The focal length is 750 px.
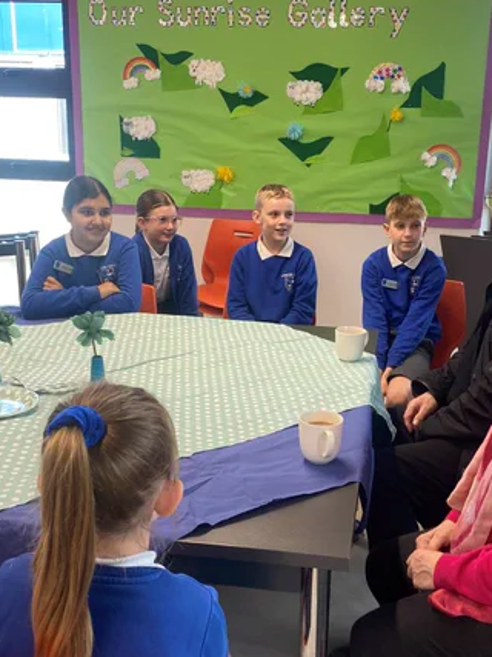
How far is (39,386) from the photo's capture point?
1.76m

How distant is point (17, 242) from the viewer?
3.31 metres

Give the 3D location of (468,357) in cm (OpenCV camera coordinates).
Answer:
(65, 9, 214)

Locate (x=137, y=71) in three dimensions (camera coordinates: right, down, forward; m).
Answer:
(-0.61, -1.46, 4.38)

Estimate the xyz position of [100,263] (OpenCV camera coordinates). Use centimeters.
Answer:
(-51, -23, 271)

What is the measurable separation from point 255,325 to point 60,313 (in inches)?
25.0

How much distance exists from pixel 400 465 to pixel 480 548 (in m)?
0.75

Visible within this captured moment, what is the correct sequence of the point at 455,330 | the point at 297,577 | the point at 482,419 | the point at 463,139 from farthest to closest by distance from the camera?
the point at 463,139 > the point at 455,330 > the point at 482,419 > the point at 297,577

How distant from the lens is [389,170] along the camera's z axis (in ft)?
13.6

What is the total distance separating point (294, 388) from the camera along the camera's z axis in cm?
179

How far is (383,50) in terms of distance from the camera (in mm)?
4039

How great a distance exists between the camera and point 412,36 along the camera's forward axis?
3.98 metres

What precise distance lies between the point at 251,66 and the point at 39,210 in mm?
1671

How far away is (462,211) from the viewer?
412 centimetres

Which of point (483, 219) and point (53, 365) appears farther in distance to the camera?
point (483, 219)

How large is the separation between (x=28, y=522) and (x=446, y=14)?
365cm

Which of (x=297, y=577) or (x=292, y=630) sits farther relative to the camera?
(x=292, y=630)

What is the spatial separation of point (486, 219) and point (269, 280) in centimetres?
164

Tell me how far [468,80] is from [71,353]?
2872 mm

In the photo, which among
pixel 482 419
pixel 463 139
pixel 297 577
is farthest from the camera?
pixel 463 139

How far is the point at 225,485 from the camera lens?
1292mm

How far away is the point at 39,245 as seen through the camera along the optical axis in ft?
16.4
